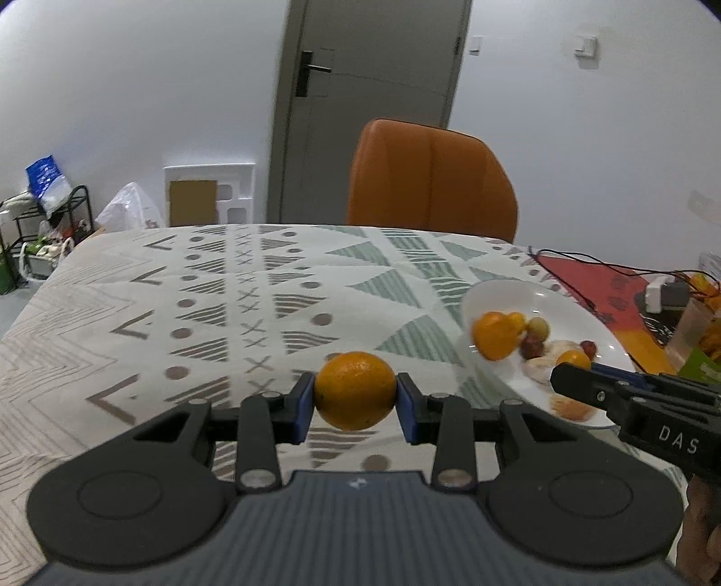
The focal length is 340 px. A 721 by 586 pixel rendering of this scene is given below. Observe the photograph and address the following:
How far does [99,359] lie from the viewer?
8.23 inches

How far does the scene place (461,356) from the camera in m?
0.28

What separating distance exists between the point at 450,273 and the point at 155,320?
0.34 meters

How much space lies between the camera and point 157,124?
1.19 m

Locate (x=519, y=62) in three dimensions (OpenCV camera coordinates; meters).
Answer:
(0.651, -0.954, 0.972)

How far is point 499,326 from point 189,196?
60.57 inches

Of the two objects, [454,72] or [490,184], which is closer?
[490,184]

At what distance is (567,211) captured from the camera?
915mm

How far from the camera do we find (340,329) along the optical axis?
0.955 feet

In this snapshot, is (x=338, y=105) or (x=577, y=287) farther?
(x=338, y=105)

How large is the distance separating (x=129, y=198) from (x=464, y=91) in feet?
5.45

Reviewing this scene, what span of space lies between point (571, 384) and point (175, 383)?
249 millimetres

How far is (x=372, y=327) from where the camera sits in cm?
29.8

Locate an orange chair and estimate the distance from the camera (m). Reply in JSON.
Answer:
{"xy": [427, 180], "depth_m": 0.754}

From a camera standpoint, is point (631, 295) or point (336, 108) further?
point (336, 108)

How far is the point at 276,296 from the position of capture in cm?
31.0

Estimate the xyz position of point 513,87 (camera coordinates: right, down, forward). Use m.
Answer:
(0.632, -0.868, 1.048)

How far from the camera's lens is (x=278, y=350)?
0.839 feet

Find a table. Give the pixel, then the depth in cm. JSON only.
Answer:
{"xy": [135, 289], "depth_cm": 29.0}
